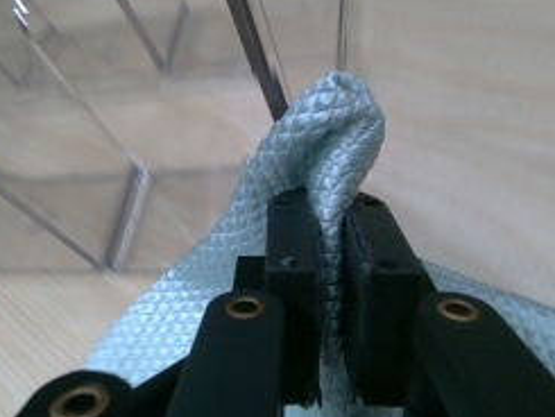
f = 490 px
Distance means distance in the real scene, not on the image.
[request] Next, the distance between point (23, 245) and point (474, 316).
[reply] about 17.7 centimeters
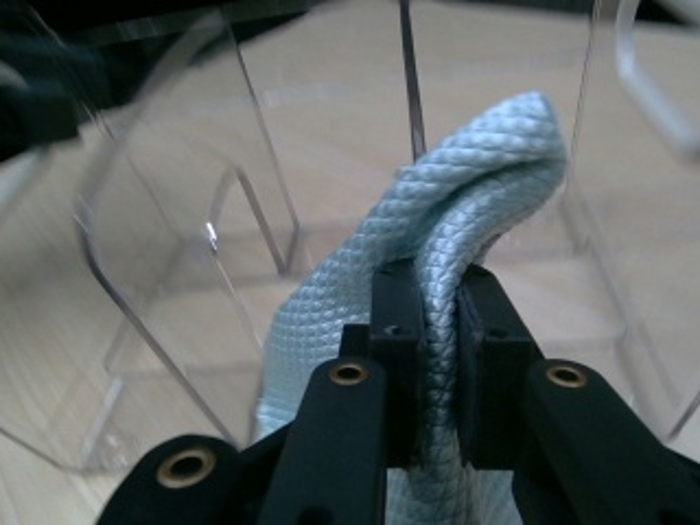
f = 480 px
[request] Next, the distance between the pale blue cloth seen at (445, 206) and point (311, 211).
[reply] about 22.0 centimeters
